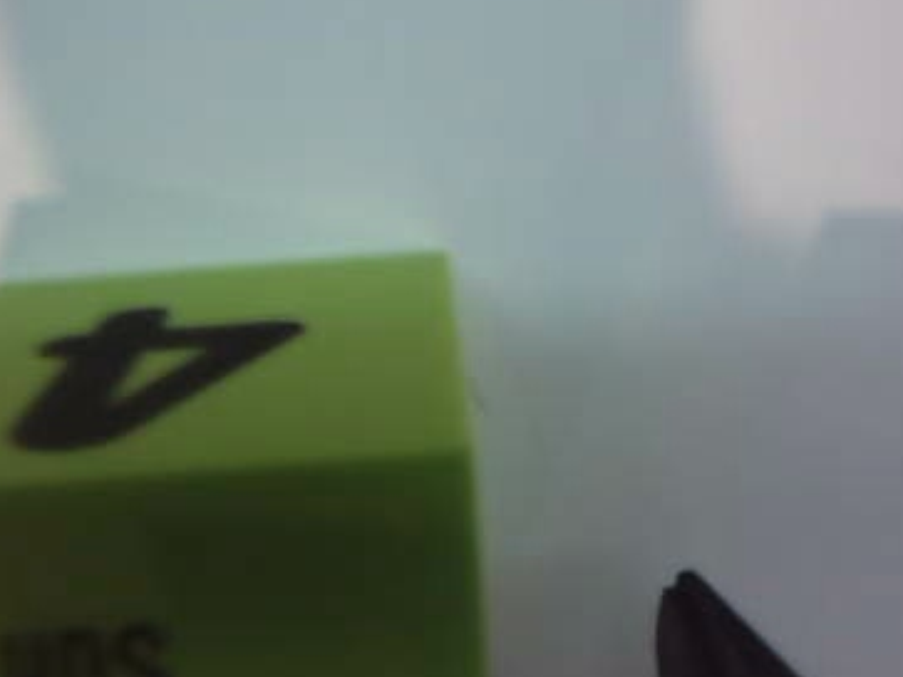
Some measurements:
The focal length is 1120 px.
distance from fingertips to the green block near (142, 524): 0.028 m.
